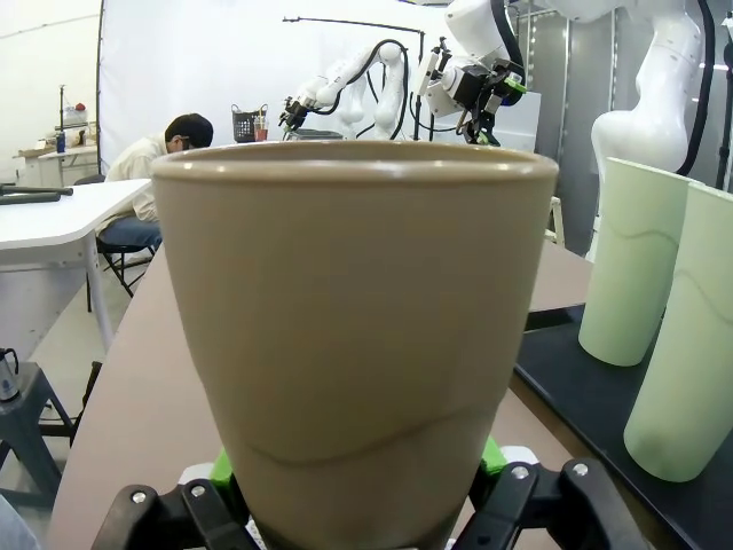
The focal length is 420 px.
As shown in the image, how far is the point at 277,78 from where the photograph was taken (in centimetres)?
282.2

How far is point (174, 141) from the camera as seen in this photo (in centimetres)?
176.1

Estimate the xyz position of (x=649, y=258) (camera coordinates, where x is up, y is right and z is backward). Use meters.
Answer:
(0.015, 0.206, -0.250)

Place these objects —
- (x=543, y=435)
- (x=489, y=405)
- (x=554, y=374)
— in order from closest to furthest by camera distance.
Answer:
(x=489, y=405) → (x=543, y=435) → (x=554, y=374)

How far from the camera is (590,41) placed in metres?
2.863

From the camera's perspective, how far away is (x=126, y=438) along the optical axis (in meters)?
0.195

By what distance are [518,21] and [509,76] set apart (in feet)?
14.035

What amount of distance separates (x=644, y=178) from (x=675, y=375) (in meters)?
0.139

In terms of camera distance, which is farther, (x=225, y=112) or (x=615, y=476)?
(x=225, y=112)

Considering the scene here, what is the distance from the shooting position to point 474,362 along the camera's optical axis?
0.066m

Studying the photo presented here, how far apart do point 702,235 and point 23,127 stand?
5294 millimetres

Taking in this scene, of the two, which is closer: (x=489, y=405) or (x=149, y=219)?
(x=489, y=405)

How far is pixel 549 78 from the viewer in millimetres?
3502

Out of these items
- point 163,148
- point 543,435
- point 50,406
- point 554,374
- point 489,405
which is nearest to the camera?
point 489,405

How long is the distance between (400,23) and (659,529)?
12.374 feet

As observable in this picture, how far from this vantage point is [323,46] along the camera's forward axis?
2.901 m

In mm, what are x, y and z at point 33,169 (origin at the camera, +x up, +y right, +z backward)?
(1027, -3096, -2899)

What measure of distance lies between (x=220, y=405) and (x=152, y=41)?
3197 mm

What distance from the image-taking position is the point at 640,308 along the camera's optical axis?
0.267m

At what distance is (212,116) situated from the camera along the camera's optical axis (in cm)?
269.1

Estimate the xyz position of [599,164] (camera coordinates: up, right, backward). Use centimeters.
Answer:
(22.4, 46.1, -70.3)

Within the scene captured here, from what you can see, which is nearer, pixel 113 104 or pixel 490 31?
pixel 490 31

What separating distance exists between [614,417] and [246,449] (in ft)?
0.819
